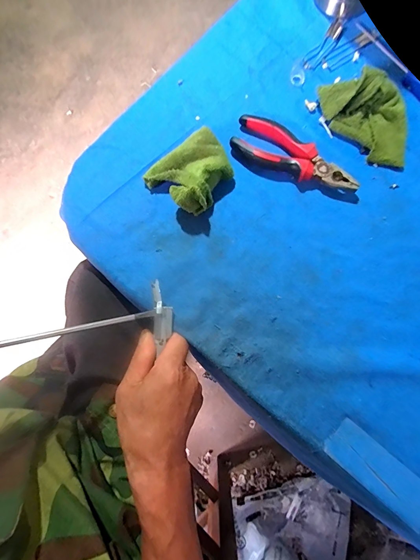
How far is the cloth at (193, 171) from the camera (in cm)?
35.3
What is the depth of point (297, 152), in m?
0.36
